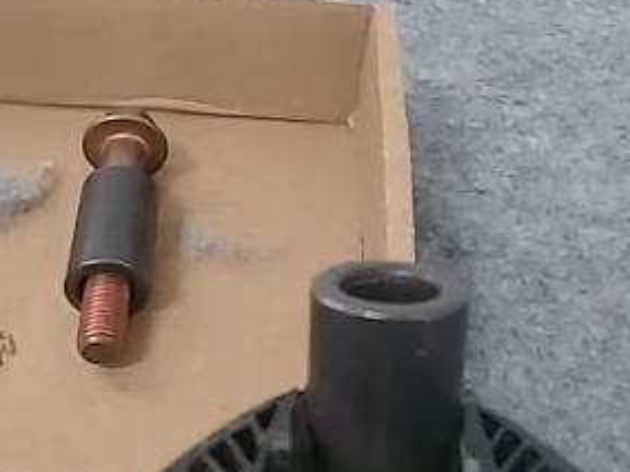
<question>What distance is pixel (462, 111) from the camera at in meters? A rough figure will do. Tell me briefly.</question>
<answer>0.37 m.</answer>
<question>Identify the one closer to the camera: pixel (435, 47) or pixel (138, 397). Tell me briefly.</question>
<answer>That would be pixel (138, 397).</answer>
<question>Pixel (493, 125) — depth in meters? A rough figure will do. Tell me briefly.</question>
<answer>Pixel (493, 125) sits about 0.36 m away.</answer>
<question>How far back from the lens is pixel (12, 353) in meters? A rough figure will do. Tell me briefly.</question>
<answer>Close to 0.28 m.</answer>
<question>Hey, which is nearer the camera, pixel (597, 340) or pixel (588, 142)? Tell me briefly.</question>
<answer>Pixel (597, 340) is the nearer one.</answer>
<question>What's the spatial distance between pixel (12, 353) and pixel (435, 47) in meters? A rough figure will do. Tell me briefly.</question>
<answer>About 0.21 m, straight-line.</answer>
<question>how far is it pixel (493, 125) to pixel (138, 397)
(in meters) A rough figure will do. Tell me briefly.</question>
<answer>Straight line: 0.17 m.</answer>
